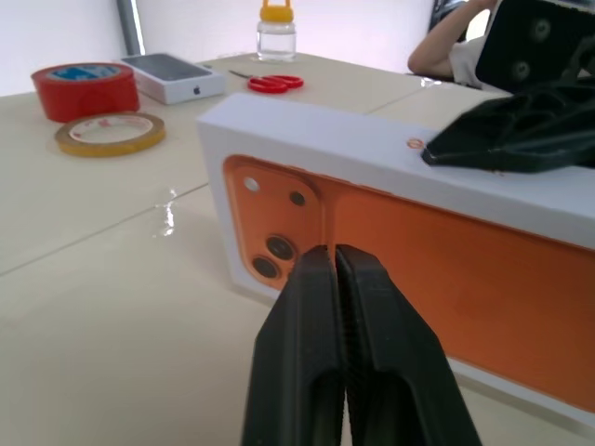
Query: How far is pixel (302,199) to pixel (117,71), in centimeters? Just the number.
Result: 43.0
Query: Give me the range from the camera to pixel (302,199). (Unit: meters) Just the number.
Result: 0.141
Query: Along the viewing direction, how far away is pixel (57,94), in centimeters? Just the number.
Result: 40.7
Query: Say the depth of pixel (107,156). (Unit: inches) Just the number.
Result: 13.9
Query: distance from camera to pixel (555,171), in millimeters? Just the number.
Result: 108
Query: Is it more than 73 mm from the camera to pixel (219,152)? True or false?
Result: true
